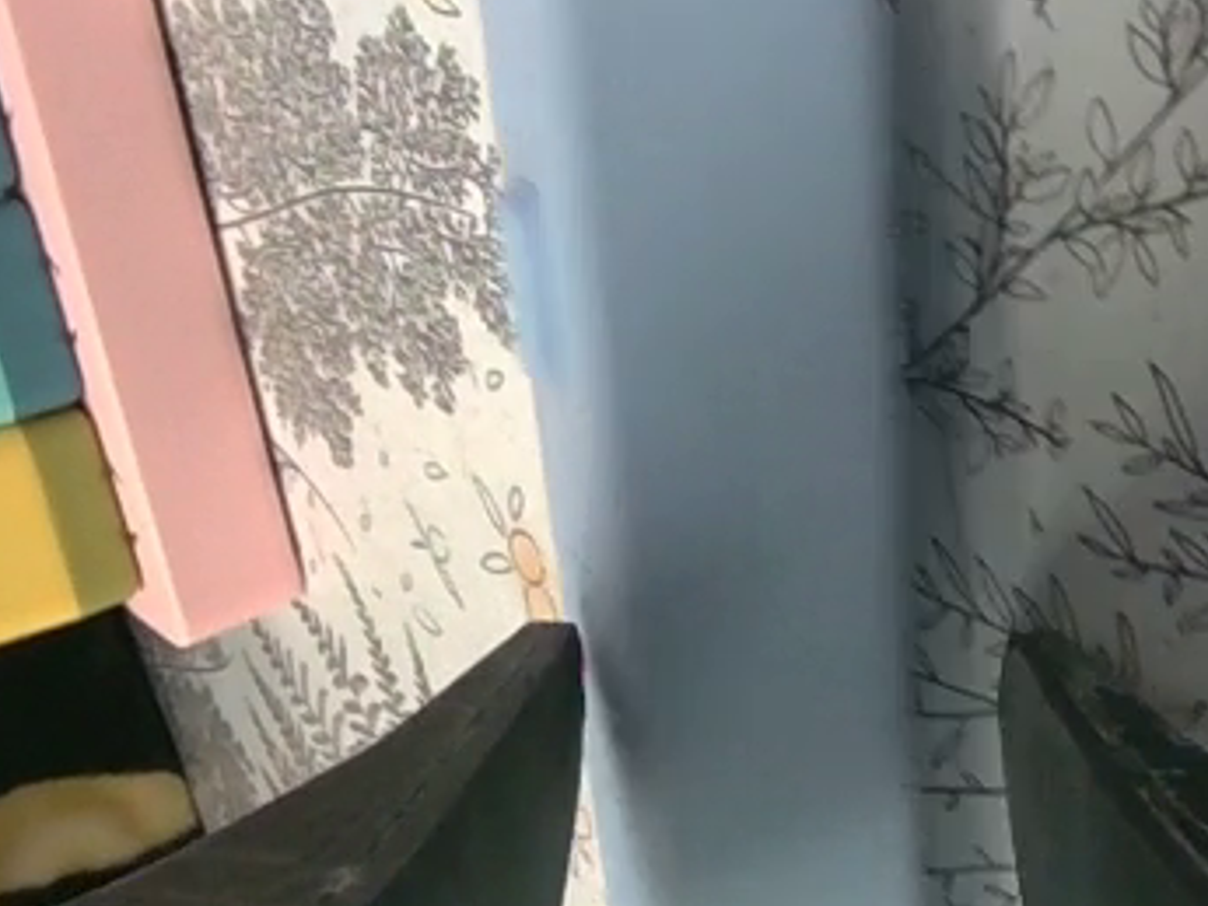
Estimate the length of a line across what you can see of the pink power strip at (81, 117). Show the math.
Real size ≈ 2.9 cm
Endpoints: (10, 138), (172, 91)
Size in the image = √((172 - 10)² + (138 - 91)²) = 169 px
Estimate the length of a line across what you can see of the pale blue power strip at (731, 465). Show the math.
Real size ≈ 3.3 cm
Endpoints: (546, 484), (902, 448)
Size in the image = √((902 - 546)² + (484 - 448)²) = 358 px
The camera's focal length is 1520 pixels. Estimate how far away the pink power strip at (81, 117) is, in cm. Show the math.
Depth = focal length × real size / size in the image = 1520 × 2.9 / 169 = 26.1 cm
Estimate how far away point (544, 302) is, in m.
0.132
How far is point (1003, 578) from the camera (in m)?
0.152
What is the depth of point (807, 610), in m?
0.143
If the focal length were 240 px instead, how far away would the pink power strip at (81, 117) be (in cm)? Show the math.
Depth = focal length × real size / size in the image = 240 × 2.9 / 169 = 4.1 cm
